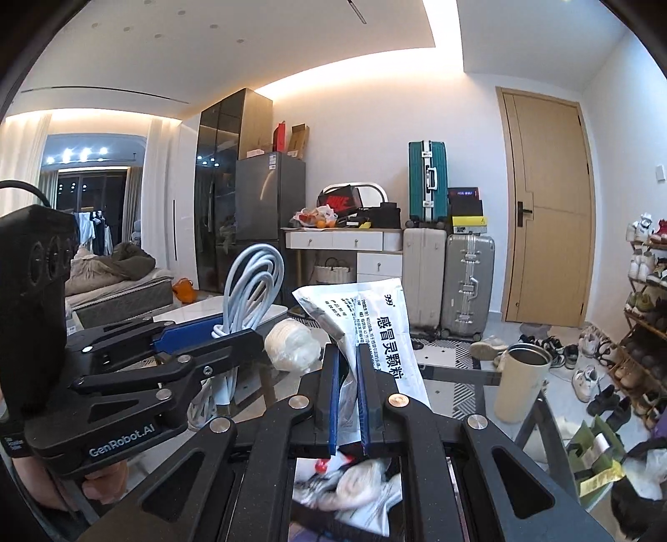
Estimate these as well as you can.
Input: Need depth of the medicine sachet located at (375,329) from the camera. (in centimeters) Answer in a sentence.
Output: From where the picture was taken, the medicine sachet located at (375,329) is about 13.0 centimetres away.
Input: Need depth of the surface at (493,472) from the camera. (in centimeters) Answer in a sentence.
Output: From where the picture was taken, the surface at (493,472) is about 4.4 centimetres away.
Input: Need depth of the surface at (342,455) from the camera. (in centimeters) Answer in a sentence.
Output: From where the picture was taken, the surface at (342,455) is about 27.0 centimetres away.
